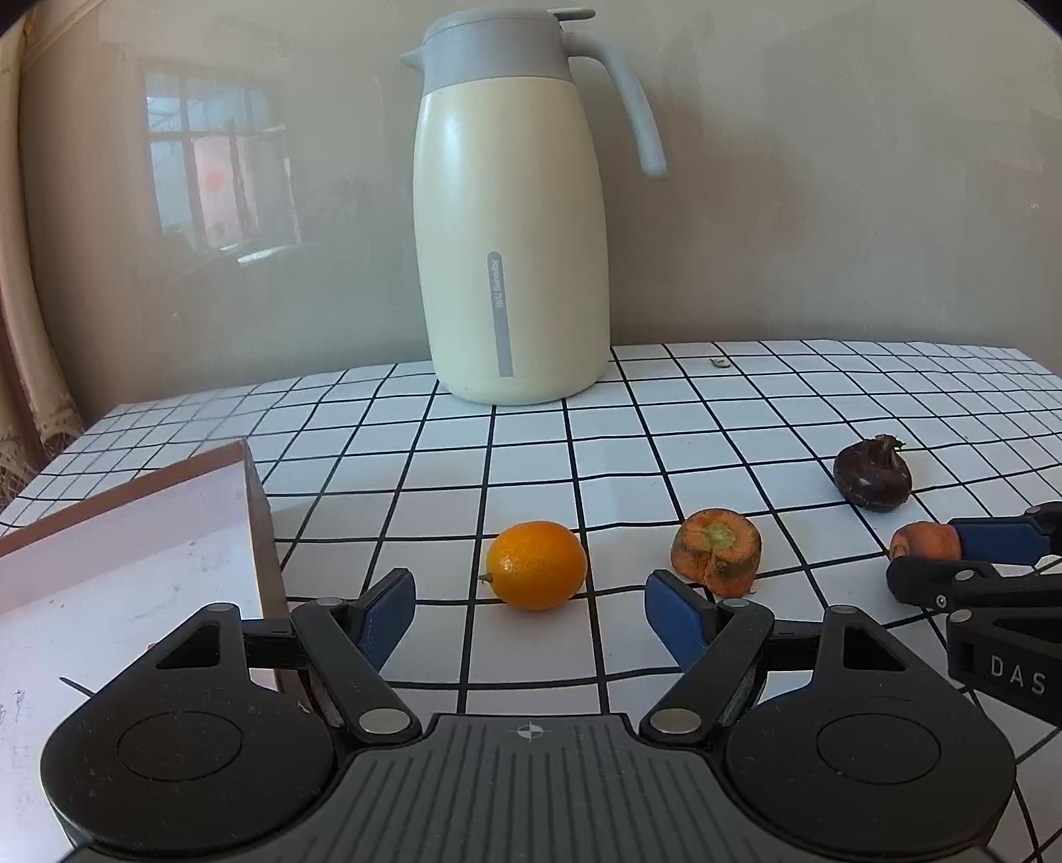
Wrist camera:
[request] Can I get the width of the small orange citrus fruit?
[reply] Looks like 1.5 in.
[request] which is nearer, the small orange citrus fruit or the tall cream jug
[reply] The small orange citrus fruit is in front.
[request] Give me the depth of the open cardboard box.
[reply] The camera is 8.1 in from the open cardboard box.
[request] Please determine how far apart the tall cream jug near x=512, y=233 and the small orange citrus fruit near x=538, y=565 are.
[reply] 7.8 in
